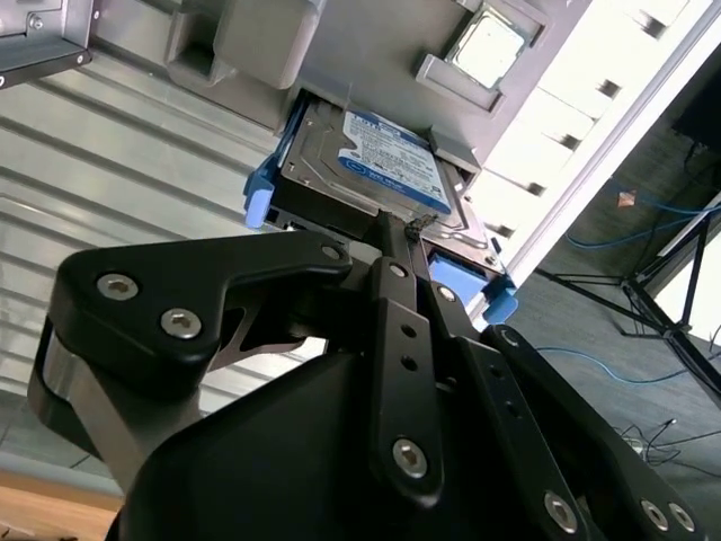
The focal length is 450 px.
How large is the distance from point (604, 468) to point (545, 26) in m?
0.254

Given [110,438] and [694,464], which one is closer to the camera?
[110,438]

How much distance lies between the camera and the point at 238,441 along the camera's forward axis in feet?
0.204

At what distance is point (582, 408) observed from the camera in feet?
0.328

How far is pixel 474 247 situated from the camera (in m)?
0.192

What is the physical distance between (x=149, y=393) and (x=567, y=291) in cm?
150.8

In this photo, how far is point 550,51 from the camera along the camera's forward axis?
273 mm

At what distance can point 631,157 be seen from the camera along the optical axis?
1.170 m

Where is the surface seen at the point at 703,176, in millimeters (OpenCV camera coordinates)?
(930, -247, 1190)

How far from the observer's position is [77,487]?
819 mm

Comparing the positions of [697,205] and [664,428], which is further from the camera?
[664,428]

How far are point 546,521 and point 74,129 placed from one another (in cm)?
36.0

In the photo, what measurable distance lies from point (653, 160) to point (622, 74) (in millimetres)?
1087

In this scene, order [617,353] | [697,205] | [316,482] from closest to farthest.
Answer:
[316,482]
[697,205]
[617,353]

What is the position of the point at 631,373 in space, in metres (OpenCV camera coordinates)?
(0.974, 0.378, 1.580)

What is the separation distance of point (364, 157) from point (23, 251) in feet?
1.049

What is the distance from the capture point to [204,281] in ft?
0.272

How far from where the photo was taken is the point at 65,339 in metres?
0.071

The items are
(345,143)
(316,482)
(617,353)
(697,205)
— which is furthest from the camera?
(617,353)

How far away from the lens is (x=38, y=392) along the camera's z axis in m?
0.082

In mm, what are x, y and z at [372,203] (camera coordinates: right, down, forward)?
(5, -26, 179)

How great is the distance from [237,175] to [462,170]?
162 millimetres
